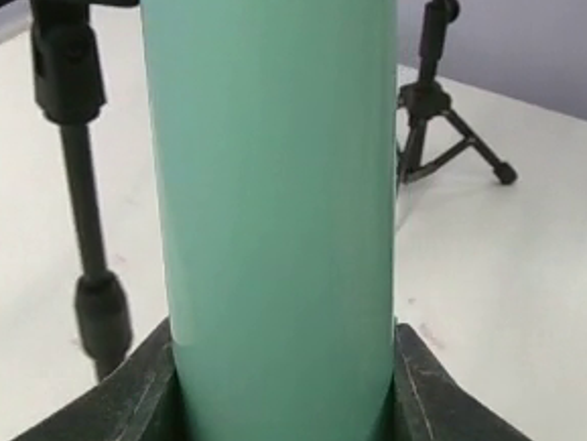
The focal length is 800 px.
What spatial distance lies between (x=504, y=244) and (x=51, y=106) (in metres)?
0.420

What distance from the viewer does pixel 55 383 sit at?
50.3 centimetres

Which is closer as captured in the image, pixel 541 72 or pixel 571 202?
pixel 571 202

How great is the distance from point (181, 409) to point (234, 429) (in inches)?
0.43

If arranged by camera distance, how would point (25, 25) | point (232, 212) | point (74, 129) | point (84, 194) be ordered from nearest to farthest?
point (232, 212) → point (74, 129) → point (84, 194) → point (25, 25)

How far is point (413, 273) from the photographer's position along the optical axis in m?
0.594

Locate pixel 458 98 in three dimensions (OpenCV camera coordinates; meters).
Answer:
(0.166, -0.122, 0.796)

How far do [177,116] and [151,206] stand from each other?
55.2 cm

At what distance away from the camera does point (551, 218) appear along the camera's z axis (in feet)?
2.134

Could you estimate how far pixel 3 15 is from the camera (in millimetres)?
870

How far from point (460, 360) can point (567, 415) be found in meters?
0.077

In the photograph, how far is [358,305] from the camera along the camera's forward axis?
0.347 feet

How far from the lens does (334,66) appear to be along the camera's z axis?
0.312 ft

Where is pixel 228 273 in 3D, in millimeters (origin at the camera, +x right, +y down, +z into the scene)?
(-8, 7, 102)

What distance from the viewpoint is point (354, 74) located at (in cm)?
9.7

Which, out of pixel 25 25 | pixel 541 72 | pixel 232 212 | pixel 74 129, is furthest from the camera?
pixel 25 25

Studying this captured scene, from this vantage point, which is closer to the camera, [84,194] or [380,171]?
[380,171]

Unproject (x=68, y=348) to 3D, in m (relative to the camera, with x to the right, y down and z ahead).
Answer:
(-0.147, 0.084, 0.526)

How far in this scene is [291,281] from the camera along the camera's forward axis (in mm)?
101

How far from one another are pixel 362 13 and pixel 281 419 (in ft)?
0.174

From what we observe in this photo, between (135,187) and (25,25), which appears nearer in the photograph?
(135,187)

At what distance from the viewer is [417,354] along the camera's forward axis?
0.402 ft

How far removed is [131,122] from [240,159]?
0.661 m
